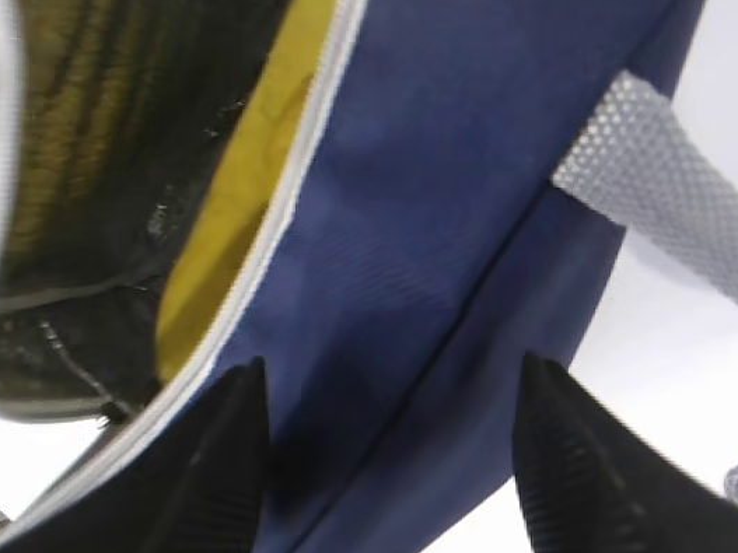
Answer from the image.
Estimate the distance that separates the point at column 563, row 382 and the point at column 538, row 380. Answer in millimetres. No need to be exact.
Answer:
4
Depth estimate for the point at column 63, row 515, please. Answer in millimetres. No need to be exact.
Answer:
76
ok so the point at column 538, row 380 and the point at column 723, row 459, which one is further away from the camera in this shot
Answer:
point at column 723, row 459
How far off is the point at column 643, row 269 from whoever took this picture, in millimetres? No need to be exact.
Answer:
280
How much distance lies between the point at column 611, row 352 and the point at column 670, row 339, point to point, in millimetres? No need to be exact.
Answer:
23
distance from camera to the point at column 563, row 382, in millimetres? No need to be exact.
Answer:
106
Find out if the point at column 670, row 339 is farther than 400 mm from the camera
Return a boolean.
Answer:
false
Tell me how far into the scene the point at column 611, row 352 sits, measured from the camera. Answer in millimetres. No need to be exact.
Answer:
284
